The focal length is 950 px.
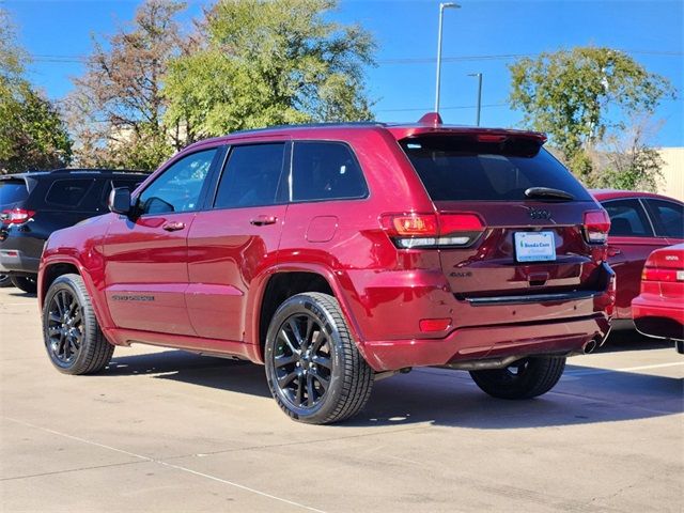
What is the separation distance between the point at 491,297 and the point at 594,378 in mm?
2799

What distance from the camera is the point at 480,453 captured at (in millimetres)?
5293

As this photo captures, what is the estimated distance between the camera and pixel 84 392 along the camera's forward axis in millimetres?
7051

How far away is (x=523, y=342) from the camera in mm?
5652

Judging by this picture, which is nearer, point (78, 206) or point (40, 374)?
point (40, 374)

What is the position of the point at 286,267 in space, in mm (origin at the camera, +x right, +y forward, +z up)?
(-343, 5887, -70)

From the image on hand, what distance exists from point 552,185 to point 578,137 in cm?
3880

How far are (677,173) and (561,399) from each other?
52957mm

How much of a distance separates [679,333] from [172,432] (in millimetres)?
3977

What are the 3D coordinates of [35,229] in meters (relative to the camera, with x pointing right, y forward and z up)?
(-4.49, 13.88, 0.40)

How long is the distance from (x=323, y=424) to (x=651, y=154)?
39562 millimetres

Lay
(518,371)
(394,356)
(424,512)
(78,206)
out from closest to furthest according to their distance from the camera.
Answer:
(424,512), (394,356), (518,371), (78,206)

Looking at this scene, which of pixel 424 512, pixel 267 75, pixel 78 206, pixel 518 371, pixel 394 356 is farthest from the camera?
pixel 267 75

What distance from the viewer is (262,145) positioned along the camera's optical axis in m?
6.58

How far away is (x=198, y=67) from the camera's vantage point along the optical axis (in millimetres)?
45125

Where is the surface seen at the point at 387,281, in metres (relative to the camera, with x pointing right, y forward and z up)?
(0.26, 5.34, -0.14)

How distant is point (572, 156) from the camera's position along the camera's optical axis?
141 ft

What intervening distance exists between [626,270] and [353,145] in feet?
15.3

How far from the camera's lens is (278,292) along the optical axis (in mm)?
6270

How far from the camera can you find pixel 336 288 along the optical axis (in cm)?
559

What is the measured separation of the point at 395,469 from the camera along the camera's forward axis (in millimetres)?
4922

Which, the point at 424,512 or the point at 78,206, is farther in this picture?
the point at 78,206

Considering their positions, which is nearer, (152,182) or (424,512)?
(424,512)
